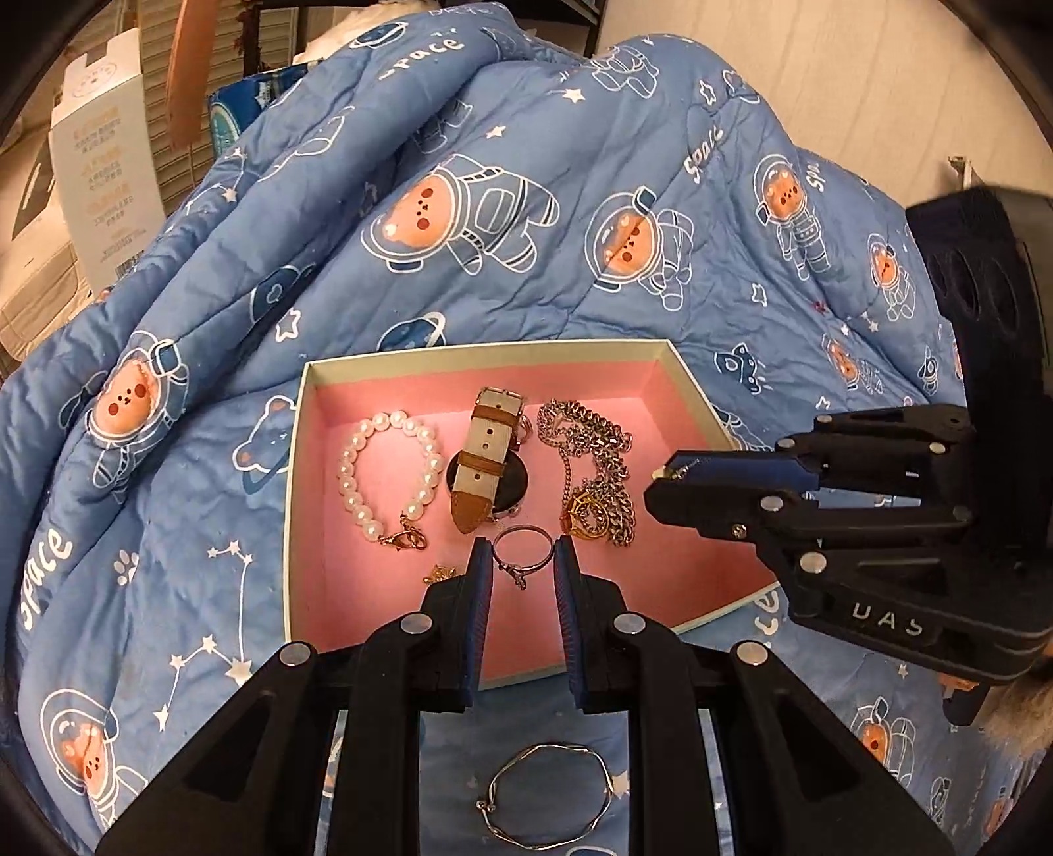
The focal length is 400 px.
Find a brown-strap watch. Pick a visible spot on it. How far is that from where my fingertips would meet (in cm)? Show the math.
Where the fingertips would meet: at (525, 548), depth ~ 13.1 cm
Brown-strap watch: at (499, 408), depth ~ 15.7 cm
Ahead = object depth - fingertip depth = 15.7 - 13.1 = 2.6 cm
Right of the fingertips ~ -1.0 cm
Down from the fingertips ~ -4.8 cm
Straight-line distance = sqrt(ahead**2 + right**2 + down**2) = sqrt(2.6**2 + (-1.0)**2 + (-4.8)**2) = 5.5 cm
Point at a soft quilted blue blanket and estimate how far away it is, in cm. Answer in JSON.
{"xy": [459, 180], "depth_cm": 19.2}
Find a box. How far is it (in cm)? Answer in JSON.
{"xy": [345, 583], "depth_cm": 15.7}
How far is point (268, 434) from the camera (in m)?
0.188
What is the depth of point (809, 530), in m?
0.083
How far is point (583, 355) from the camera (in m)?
0.213
